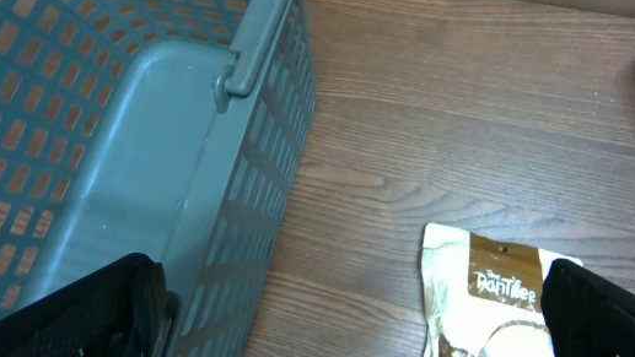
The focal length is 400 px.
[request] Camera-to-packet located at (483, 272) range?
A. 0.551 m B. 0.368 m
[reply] B
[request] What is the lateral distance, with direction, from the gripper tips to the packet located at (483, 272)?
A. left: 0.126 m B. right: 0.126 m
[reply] B
